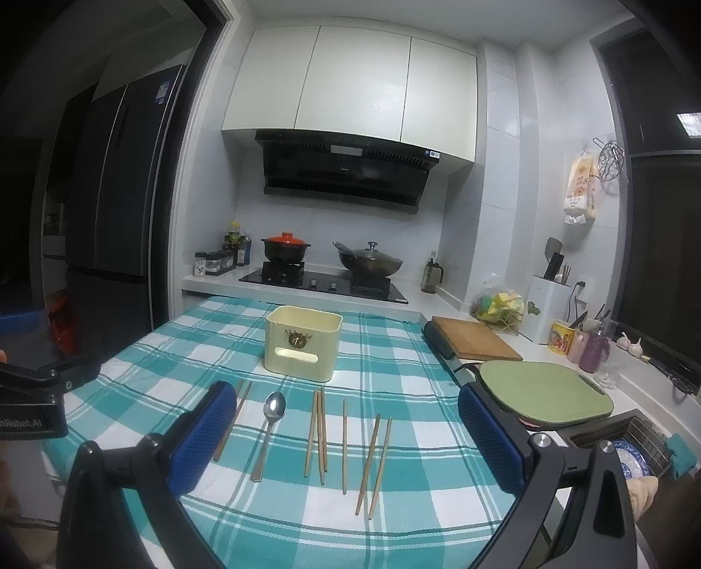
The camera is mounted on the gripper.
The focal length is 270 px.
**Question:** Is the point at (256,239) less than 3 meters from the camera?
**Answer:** Yes

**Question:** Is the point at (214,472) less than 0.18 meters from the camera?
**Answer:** No

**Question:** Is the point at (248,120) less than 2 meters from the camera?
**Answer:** Yes

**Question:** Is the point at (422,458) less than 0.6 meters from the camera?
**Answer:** Yes

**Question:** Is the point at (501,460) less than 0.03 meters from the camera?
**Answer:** No

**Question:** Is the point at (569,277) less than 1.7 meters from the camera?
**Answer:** Yes

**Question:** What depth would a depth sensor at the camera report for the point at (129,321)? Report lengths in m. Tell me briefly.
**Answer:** The point at (129,321) sits 0.998 meters from the camera.

